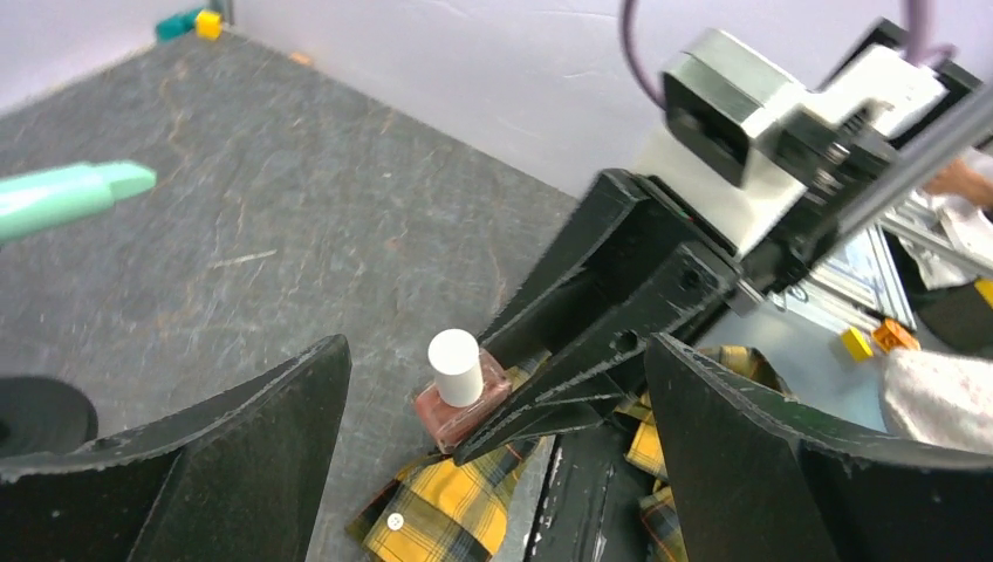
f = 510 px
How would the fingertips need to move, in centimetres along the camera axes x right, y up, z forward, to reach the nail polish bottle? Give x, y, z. (-1.3, -2.1, 2.2)
